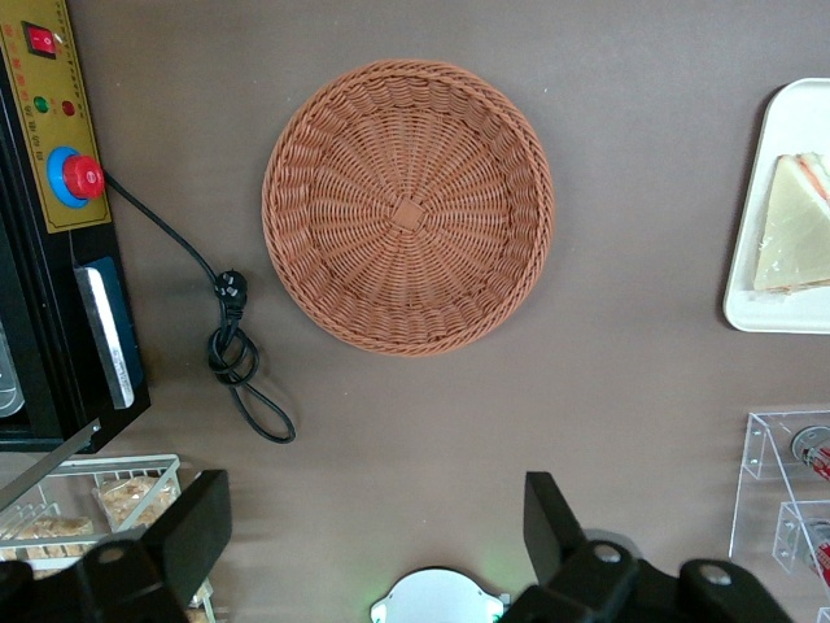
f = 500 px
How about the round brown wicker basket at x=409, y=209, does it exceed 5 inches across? yes
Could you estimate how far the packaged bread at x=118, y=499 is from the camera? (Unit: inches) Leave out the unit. 25.0
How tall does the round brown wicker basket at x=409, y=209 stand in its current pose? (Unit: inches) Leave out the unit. 2.3
